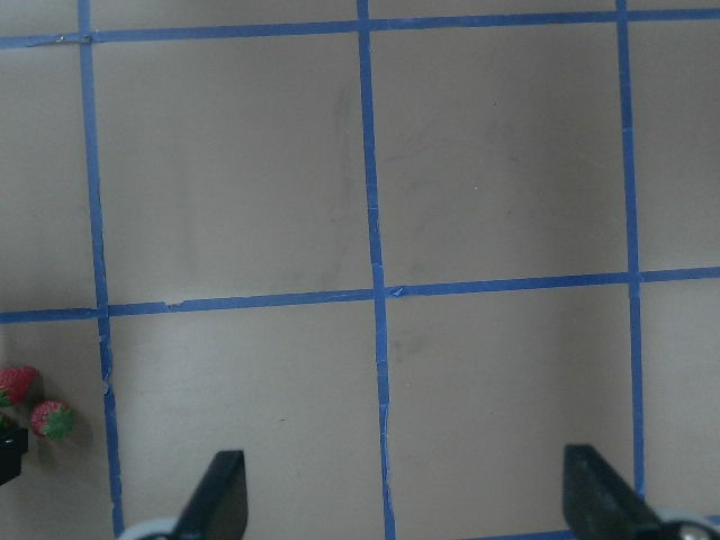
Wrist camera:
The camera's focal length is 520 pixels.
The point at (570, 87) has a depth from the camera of 46.7 centimeters.
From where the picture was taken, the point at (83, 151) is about 44.9 centimeters away.
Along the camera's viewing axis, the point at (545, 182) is 46.9 centimeters out.
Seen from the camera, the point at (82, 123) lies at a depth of 44.8 centimeters.
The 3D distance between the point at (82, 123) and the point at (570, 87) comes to 42.9 centimeters.
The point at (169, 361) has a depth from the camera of 46.0 centimeters.
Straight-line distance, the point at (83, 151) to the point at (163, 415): 24.0 centimeters.
